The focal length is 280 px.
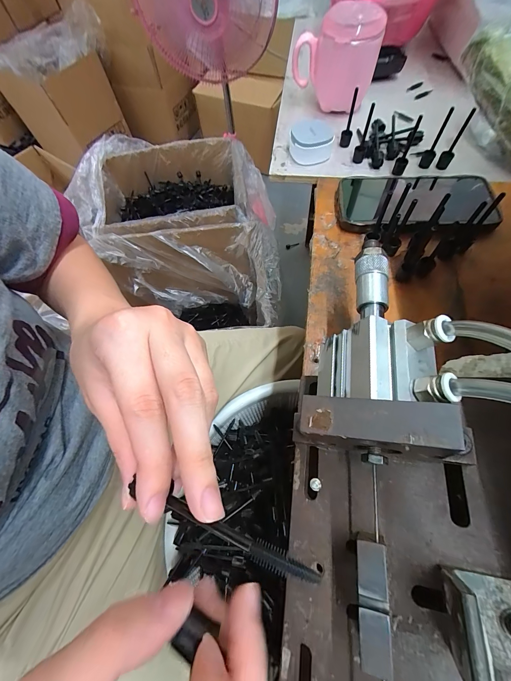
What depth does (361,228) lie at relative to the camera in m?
0.306

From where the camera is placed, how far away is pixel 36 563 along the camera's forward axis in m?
0.259

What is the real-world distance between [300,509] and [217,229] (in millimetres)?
668

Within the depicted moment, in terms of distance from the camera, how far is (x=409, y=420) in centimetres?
12.6

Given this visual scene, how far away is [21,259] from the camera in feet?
0.715

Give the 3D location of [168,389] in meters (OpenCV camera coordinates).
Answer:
(-0.037, 0.021, 0.119)

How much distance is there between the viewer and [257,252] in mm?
670

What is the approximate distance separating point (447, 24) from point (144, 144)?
80.7cm

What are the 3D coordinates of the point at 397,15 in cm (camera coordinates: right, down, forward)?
(21.3, -48.8, 41.6)

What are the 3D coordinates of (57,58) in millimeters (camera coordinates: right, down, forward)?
(-901, -1284, 1259)

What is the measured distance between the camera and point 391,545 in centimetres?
16.3

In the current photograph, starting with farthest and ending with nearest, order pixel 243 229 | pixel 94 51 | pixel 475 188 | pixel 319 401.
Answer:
pixel 94 51 > pixel 243 229 > pixel 475 188 > pixel 319 401

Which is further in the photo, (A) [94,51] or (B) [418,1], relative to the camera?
(A) [94,51]

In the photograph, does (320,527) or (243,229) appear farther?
(243,229)

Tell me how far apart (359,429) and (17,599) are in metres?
0.374

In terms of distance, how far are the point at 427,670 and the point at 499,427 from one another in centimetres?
13.4

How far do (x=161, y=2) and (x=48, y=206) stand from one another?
2.964 feet

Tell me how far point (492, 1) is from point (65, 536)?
28.58 inches

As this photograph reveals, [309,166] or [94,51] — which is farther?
[94,51]

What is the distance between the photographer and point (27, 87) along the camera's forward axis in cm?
125.7

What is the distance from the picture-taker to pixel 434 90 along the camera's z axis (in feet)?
1.342

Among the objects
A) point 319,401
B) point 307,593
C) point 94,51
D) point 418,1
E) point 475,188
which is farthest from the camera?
point 94,51

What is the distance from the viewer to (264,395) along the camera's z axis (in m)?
0.430
